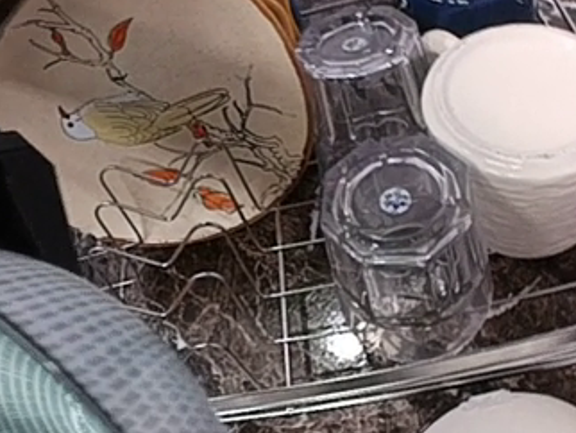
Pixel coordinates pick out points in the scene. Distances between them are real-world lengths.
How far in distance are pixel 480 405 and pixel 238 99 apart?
0.209m

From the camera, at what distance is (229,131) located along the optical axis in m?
0.360

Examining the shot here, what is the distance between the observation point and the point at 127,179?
15.05 inches

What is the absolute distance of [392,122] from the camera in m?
0.314

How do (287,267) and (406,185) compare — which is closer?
(406,185)

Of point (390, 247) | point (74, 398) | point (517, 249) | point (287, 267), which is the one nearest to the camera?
point (74, 398)

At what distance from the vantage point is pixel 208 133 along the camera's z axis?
36.1 centimetres

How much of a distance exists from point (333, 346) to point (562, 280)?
0.457 feet

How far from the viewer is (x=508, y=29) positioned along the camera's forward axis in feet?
0.964

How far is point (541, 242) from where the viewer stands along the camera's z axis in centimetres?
29.5

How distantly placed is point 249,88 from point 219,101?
2.0 cm

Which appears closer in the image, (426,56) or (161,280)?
(426,56)

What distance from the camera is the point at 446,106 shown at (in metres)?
0.278

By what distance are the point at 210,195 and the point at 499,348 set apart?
8.78 inches

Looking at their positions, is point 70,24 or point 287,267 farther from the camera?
point 287,267

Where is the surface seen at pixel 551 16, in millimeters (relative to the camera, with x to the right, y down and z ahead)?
(208, -158, 437)

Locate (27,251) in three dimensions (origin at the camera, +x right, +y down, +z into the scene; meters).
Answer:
(-0.063, 0.008, 0.140)

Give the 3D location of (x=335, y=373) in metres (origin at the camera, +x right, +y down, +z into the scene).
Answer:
(0.027, 0.089, 0.341)

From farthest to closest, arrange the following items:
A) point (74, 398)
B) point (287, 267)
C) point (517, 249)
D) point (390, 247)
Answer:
point (287, 267) → point (517, 249) → point (390, 247) → point (74, 398)

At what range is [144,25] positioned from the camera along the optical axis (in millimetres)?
312

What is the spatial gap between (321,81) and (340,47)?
2.3 centimetres

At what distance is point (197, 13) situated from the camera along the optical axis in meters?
0.304
